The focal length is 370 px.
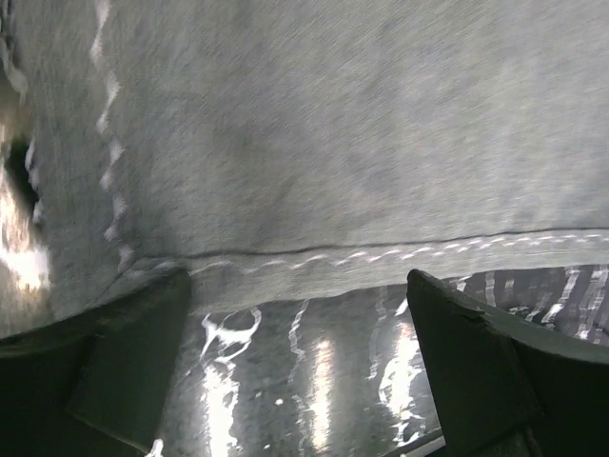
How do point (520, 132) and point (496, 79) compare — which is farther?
point (520, 132)

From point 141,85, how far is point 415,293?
124 mm

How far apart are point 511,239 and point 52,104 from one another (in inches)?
10.36

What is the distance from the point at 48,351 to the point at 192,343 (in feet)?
0.34

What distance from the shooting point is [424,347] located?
0.428ft

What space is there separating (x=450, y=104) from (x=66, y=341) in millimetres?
190

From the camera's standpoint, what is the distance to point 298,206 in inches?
6.61

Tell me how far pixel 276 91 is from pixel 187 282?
0.08 metres

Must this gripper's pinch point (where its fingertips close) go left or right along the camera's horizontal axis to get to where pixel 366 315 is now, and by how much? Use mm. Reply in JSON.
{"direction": "right", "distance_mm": 36}

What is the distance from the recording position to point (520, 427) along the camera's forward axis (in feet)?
0.24

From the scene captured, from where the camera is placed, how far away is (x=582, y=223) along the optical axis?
0.949 feet

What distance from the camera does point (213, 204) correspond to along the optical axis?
150 mm

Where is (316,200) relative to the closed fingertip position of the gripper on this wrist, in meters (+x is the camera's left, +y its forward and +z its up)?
(-0.007, 0.022, 0.034)

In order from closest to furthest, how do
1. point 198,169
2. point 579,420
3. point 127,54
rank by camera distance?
point 579,420 → point 127,54 → point 198,169

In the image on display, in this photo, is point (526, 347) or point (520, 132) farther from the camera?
point (520, 132)

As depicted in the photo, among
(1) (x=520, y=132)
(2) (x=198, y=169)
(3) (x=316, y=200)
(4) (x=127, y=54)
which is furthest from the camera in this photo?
(1) (x=520, y=132)

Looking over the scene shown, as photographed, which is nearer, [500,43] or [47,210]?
[47,210]

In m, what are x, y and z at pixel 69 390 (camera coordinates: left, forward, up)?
(0.045, 0.070, -0.030)

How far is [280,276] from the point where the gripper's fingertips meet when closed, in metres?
0.03

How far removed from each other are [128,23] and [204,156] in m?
0.05

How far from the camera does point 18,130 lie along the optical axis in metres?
0.11

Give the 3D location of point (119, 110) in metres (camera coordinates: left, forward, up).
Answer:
(0.063, 0.125, 0.041)

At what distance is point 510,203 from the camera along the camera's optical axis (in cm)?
23.9

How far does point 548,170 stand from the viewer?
0.812ft

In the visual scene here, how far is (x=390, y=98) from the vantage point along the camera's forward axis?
172 mm

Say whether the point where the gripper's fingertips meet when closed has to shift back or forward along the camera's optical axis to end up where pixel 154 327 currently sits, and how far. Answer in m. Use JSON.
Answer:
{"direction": "back", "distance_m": 0.038}

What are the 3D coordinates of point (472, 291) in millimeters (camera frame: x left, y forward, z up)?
(-113, 250, -40)
